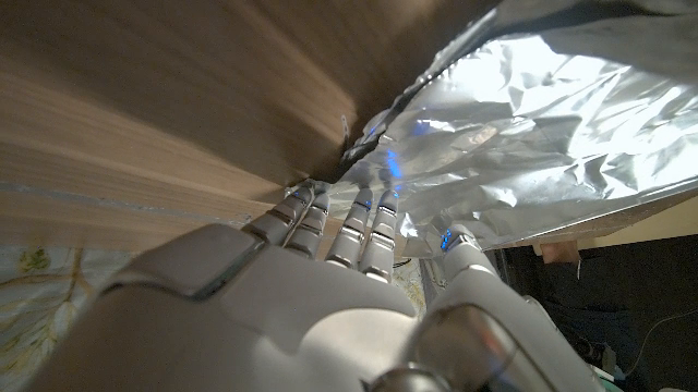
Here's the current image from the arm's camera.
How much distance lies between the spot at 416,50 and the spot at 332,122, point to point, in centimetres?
4.9 centimetres
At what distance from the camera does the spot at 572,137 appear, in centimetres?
11.7 centimetres
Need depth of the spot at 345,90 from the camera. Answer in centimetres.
10.1 centimetres
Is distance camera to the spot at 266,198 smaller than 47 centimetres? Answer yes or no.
yes
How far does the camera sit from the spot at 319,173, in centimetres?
17.2 centimetres
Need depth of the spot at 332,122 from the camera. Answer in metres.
0.120 metres
